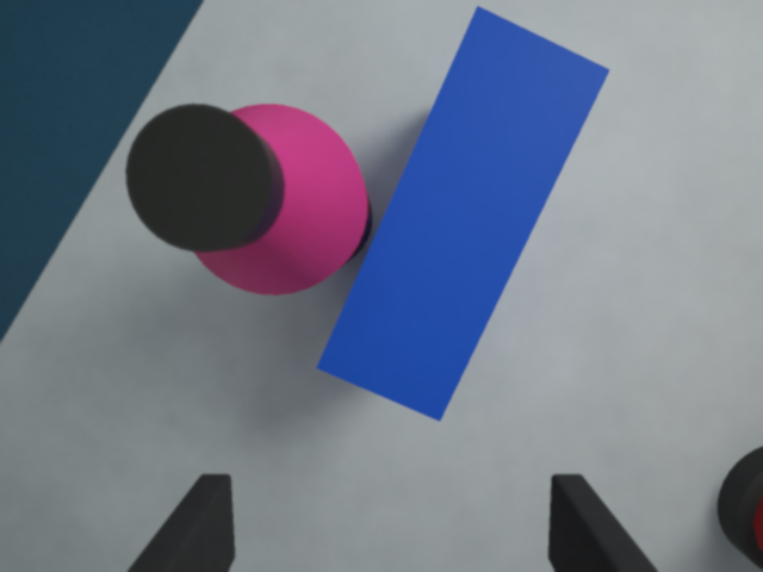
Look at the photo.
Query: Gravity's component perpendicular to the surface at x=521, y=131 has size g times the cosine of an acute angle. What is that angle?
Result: 0 degrees.
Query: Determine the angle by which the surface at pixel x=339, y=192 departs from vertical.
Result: 26 degrees.
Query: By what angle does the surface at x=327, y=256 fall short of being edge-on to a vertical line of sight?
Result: 26 degrees.
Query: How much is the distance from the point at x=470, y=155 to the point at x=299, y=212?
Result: 78mm.
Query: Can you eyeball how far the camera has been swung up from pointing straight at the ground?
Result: 6 degrees.
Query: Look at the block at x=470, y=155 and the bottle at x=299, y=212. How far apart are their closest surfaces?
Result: 5mm.
